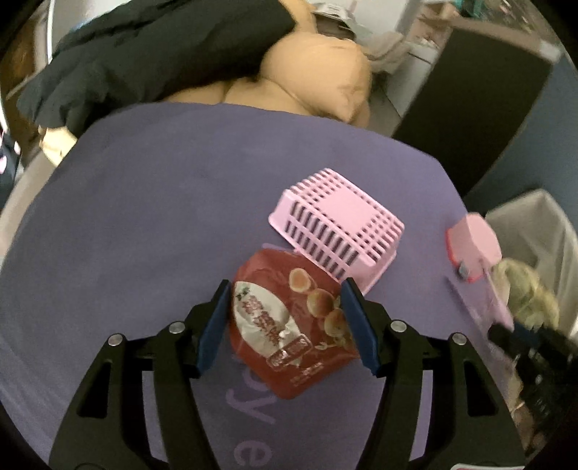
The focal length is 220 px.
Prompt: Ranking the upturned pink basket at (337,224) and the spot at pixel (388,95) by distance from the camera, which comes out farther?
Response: The spot at pixel (388,95).

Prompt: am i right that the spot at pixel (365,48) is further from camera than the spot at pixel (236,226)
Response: Yes.

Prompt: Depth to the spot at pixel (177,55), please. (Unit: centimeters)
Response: 23.4 centimetres.

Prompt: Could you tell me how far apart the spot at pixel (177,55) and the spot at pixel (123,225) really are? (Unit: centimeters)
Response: 29.4 centimetres.

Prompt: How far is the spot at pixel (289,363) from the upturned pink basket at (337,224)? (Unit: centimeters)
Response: 7.8 centimetres.

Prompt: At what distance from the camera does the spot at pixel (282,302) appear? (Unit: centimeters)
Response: 9.8 centimetres.

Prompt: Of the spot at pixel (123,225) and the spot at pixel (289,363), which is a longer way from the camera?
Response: The spot at pixel (123,225).

